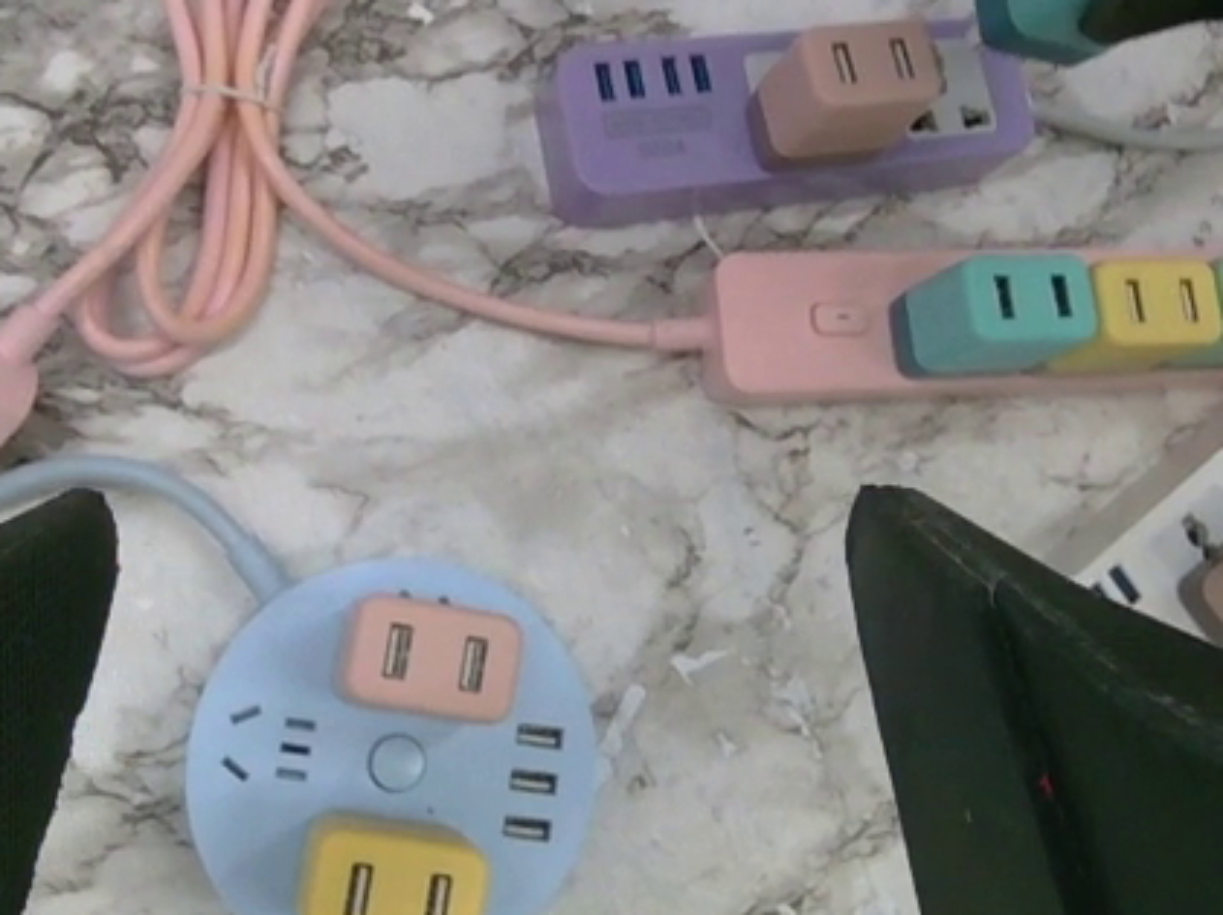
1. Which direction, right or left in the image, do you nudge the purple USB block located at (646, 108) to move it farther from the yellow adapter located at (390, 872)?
Right
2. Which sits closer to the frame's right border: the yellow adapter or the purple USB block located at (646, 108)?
The purple USB block
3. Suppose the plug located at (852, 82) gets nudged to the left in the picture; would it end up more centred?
Yes
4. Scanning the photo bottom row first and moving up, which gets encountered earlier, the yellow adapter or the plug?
The yellow adapter
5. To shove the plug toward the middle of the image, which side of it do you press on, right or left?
Right
